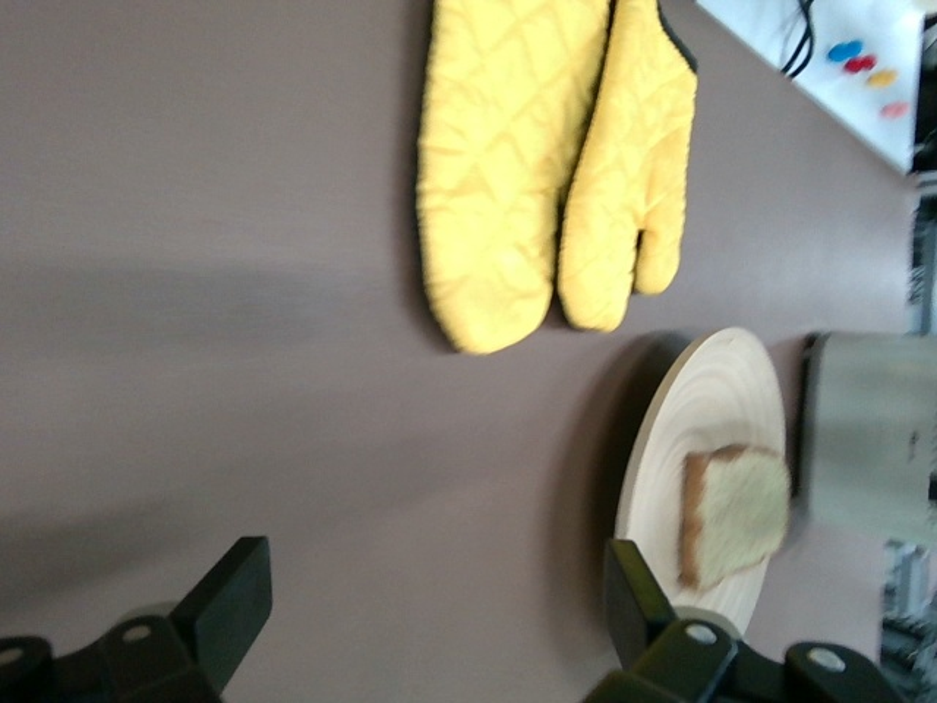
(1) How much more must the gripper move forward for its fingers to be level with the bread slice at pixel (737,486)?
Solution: 32.0 centimeters
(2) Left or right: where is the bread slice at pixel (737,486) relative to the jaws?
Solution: right
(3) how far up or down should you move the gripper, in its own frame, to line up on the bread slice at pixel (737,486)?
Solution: down: 7.8 centimeters
